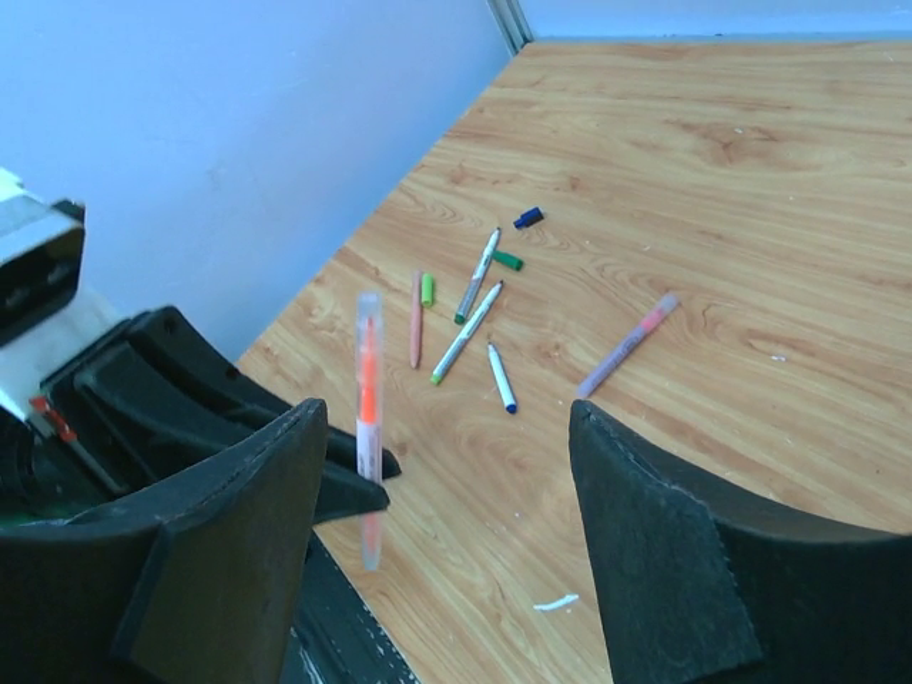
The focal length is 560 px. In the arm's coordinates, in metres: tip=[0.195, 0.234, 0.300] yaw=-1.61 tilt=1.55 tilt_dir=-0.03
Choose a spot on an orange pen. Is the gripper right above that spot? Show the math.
Orange pen: at (368, 327)
Where the gripper would land: (654, 624)
Error right in the image ≈ -0.026 m
Error up in the image ≈ 0.041 m
Image right, in the arm's axes = (cos(yaw), sin(yaw)) = (cos(-1.61), sin(-1.61)) = (-0.039, -0.999)
Image up, in the arm's axes = (-sin(yaw), cos(yaw)) = (0.999, -0.039)
Move = error right * image right + error up * image up = -0.026 * (-0.039, -0.999) + 0.041 * (0.999, -0.039) = (0.042, 0.024) m
Goal = tip + move = (0.195, 0.234) + (0.042, 0.024) = (0.237, 0.258) m
Distance to move = sqrt(0.042^2 + 0.024^2) = 0.048 m
Lined up (within 0.02 m)? 0.048 >= 0.02, so no
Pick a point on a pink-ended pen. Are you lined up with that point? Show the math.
Pink-ended pen: at (666, 305)
Where the gripper would land: (654, 624)
Error right in the image ≈ 0.066 m
Error up in the image ≈ 0.242 m
Image right, in the arm's axes = (cos(yaw), sin(yaw)) = (cos(-1.61), sin(-1.61)) = (-0.039, -0.999)
Image up, in the arm's axes = (-sin(yaw), cos(yaw)) = (0.999, -0.039)
Move = error right * image right + error up * image up = 0.066 * (-0.039, -0.999) + 0.242 * (0.999, -0.039) = (0.239, -0.075) m
Goal = tip + move = (0.195, 0.234) + (0.239, -0.075) = (0.434, 0.159) m
Distance to move = sqrt(0.239^2 + (-0.075)^2) = 0.250 m
Lined up (within 0.02 m)? 0.250 >= 0.02, so no
